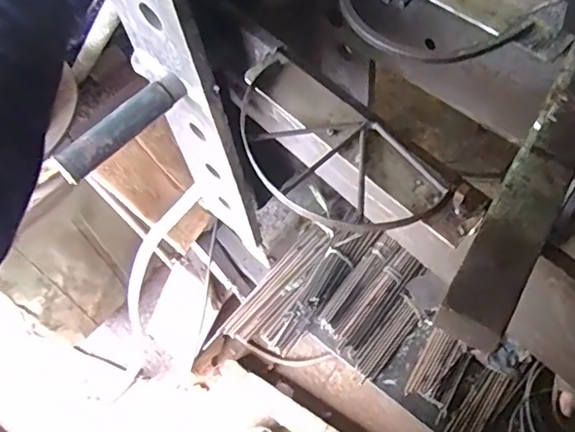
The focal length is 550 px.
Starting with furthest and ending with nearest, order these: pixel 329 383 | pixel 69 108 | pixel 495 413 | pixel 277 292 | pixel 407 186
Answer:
pixel 329 383
pixel 277 292
pixel 495 413
pixel 69 108
pixel 407 186

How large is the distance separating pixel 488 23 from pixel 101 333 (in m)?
1.198

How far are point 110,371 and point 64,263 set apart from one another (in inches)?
14.14

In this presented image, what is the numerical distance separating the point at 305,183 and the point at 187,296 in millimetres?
493

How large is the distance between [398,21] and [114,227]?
82.1cm

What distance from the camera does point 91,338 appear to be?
4.630ft

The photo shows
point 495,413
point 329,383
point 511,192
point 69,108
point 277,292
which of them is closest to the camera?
point 511,192

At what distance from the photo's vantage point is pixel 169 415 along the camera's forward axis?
1.370 metres

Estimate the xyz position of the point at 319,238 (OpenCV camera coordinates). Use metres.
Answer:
(0.063, 0.044, 1.084)

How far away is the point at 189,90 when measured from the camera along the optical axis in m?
0.630

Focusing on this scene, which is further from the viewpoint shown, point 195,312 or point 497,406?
point 195,312

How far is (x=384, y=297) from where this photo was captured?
3.325 ft

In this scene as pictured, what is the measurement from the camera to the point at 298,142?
73.0cm

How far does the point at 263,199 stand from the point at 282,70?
20.65 inches

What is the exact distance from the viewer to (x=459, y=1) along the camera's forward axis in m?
0.603

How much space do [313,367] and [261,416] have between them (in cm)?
17.2

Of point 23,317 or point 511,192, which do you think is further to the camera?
point 23,317

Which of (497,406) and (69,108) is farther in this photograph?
(497,406)

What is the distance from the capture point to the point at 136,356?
1417 mm

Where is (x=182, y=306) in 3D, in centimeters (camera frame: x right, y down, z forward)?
(-25.9, 22.5, 138.9)

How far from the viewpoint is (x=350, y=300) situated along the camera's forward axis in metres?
1.006

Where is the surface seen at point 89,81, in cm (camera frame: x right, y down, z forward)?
(-28.4, -19.4, 81.2)

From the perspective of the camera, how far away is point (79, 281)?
1274 millimetres
